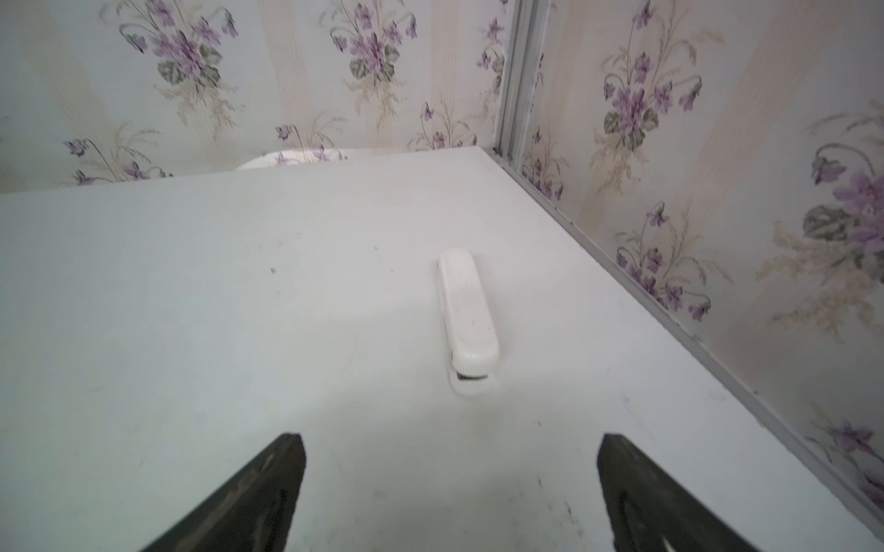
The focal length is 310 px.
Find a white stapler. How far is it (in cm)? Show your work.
Position in the image: (466, 311)
Edges: (459, 248), (478, 394)
Apparent span = √((478 - 459)² + (394 - 248)²) = 147 px
Physical span ≈ 10.1 cm
Depth = focal length · physical span / apparent span = 310 · 10.1 / 147 = 21.3 cm
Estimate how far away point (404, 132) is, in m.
0.48
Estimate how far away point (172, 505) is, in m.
0.15
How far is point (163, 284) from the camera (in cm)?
25.9
